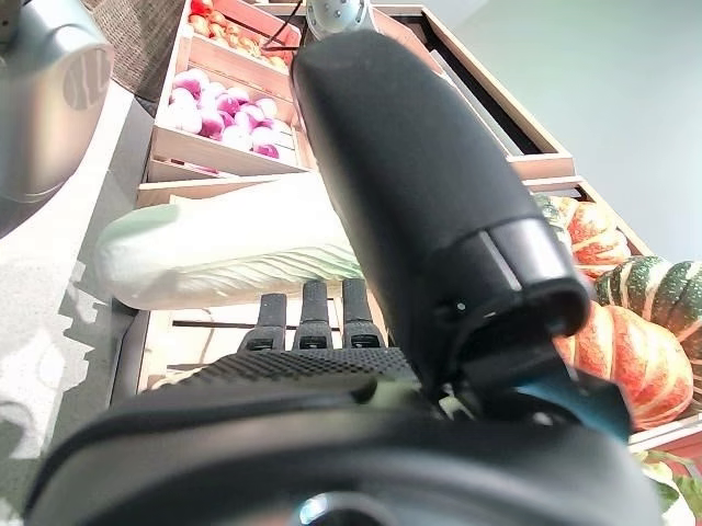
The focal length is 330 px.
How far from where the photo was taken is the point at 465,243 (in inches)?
2.23

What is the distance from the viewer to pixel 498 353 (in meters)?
0.06

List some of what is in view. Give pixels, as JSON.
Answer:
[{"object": "cabbage", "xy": [230, 247]}]

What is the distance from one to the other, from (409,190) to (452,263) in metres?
0.02

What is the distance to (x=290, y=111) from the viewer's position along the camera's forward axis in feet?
3.29

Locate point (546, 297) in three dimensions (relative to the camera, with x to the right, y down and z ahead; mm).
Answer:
(32, 6, 54)

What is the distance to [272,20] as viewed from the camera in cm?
120.3

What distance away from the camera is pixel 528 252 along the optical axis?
5.5 centimetres

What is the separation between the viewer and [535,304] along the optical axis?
5.4 centimetres

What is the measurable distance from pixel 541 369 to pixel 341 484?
0.04 metres

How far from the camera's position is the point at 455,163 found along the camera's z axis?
6.3 centimetres

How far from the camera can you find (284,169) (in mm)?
700

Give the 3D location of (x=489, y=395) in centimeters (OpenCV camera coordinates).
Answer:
(2.5, 2.4, 5.9)

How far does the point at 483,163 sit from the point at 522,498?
2.11 inches
